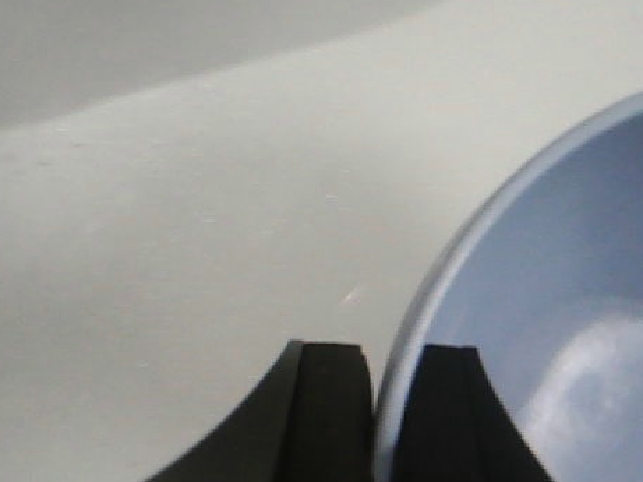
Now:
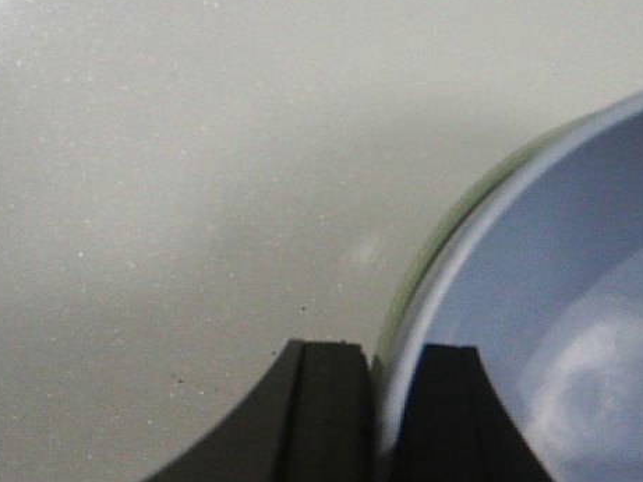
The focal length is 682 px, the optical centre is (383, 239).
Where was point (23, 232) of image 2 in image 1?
[399, 244]
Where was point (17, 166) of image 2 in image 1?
[404, 204]
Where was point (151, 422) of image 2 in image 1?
hidden
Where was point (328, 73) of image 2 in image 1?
hidden
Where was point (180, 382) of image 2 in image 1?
hidden
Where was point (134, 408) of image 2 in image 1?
hidden
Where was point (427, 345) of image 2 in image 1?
on the gripper
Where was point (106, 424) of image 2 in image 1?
hidden
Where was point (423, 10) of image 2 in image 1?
out of view
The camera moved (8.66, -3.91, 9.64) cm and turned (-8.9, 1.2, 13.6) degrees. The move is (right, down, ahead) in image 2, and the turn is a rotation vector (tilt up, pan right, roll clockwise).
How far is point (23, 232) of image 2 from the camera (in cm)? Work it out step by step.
Match in image 1: (399, 244)
Lens distortion: small
With the camera's turn undone = (399, 244) rotated by (8.9, -1.2, -13.6) degrees = (373, 136)
Parallax in x = 373 - 23 = 350 px
Pixels from centre = 373 - 383 = -10 px
Depth = (focal length * move right - pixels from centre * move ahead) / parallax = (682 * 8.66 - (-10) * 9.64) / 350 = (5906.12 - (-96.4)) / 350 = 6002.52 / 350 = 17.2 cm
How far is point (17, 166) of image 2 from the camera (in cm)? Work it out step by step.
Match in image 1: (404, 204)
Lens distortion: small
With the camera's turn undone = (404, 204) rotated by (8.9, -1.2, -13.6) degrees = (368, 95)
Parallax in x = 368 - 17 = 351 px
Pixels from centre = 368 - 383 = -15 px
Depth = (focal length * move right - pixels from centre * move ahead) / parallax = (682 * 8.66 - (-15) * 9.64) / 351 = (5906.12 - (-144.6)) / 351 = 6050.72 / 351 = 17.2 cm
